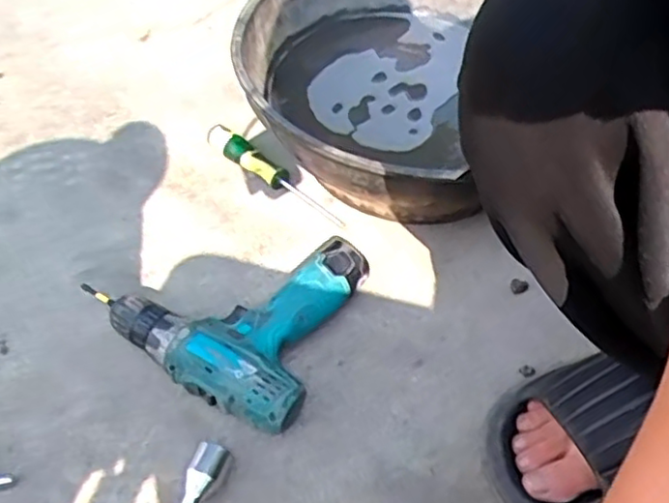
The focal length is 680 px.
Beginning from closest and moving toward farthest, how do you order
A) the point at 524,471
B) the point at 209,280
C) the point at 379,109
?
the point at 524,471, the point at 209,280, the point at 379,109

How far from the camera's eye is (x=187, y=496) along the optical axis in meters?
0.501

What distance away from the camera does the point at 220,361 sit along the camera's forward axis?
0.539 m

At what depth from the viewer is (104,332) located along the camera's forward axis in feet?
1.977

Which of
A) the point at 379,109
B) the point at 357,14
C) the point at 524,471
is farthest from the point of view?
the point at 357,14

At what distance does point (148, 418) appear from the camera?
563mm

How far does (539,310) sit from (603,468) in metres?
0.174

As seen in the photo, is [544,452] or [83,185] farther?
[83,185]

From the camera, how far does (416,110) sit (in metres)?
0.722

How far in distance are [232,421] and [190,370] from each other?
55mm

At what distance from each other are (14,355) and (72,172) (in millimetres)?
212

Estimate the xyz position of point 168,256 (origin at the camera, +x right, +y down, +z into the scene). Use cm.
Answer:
(-15.9, 0.5, 65.7)

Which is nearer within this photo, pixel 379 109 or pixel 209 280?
pixel 209 280

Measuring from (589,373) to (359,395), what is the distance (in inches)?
7.38

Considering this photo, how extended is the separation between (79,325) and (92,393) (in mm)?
67

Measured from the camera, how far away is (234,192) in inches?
28.29

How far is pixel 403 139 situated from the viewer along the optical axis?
696 millimetres

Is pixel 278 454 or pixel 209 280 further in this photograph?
pixel 209 280

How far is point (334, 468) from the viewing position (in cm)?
54.3

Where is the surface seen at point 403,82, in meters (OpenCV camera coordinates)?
(0.076, -0.186, 0.752)

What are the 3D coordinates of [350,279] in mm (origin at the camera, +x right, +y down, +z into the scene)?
(14, 25, 617)

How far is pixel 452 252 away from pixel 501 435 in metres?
0.205

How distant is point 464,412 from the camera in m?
0.574
